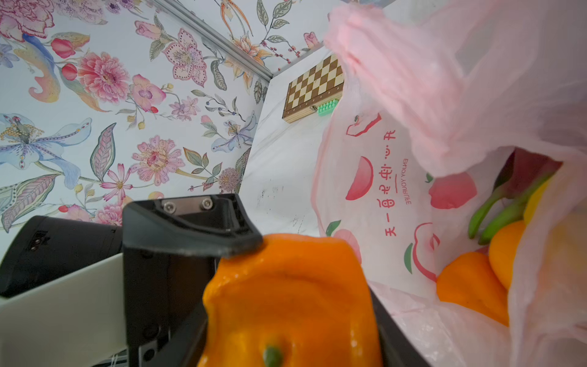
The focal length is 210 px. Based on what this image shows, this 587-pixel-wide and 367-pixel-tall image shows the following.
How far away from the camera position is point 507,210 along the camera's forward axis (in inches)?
8.20

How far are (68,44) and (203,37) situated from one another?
1.224ft

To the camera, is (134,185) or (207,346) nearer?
(207,346)

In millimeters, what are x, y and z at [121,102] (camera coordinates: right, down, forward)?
(-497, -205, 616)

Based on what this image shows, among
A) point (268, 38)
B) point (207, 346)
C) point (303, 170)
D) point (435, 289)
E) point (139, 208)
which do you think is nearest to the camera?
point (207, 346)

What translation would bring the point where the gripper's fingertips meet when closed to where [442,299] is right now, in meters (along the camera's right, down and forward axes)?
(0.153, 0.063, 0.107)

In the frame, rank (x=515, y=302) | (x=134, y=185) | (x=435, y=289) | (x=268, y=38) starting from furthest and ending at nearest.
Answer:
(x=268, y=38), (x=134, y=185), (x=435, y=289), (x=515, y=302)

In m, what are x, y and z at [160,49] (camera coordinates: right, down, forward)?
(-0.413, -0.385, 0.668)

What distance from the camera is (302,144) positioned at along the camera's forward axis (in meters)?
0.562

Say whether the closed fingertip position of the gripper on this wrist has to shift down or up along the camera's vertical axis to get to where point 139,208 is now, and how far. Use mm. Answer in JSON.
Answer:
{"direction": "up", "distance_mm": 36}

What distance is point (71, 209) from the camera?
56.0 centimetres

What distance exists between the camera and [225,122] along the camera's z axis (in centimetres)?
81.1

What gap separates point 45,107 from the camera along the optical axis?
0.521 m

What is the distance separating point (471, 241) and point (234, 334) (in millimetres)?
295

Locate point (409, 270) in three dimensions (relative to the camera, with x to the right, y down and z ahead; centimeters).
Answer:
(14.0, 10.1, 23.4)

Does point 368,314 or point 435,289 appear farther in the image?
point 435,289

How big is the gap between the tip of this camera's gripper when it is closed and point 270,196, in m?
0.519

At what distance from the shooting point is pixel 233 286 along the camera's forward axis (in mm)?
64

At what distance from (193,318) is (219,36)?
2.931 feet

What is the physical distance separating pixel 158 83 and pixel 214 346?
801 millimetres

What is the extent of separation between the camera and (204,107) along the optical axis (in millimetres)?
762

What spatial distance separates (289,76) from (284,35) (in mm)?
119

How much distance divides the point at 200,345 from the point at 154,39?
851mm

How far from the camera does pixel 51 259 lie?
0.439 ft

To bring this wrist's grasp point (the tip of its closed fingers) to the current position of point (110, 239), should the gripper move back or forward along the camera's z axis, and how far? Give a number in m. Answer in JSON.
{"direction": "forward", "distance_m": 0.061}

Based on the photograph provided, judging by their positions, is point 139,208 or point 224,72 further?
point 224,72

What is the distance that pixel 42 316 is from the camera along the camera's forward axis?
100mm
